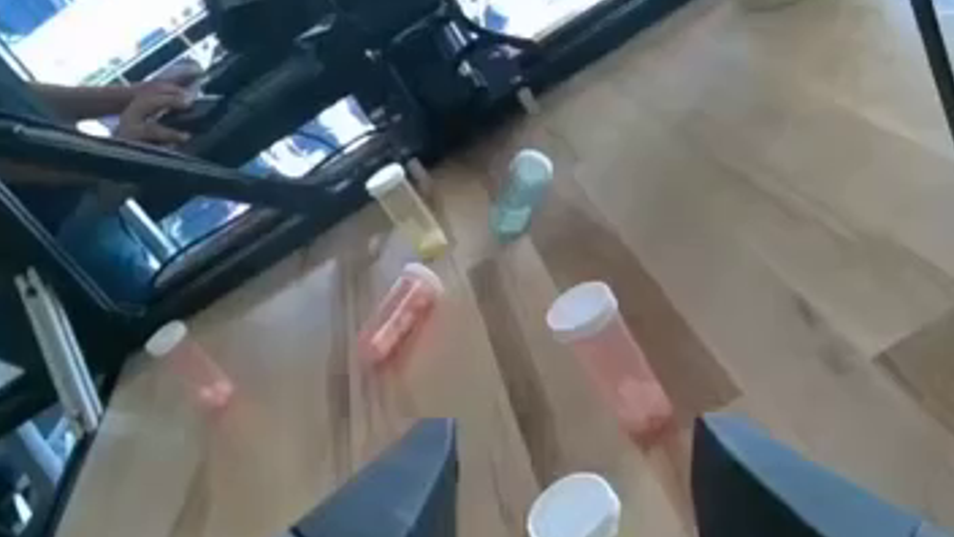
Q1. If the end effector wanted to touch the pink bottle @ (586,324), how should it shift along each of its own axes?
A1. 1.8 centimeters to the right, then 6.6 centimeters down, then 20.3 centimeters forward.

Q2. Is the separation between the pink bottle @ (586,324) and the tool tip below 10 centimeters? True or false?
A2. False.

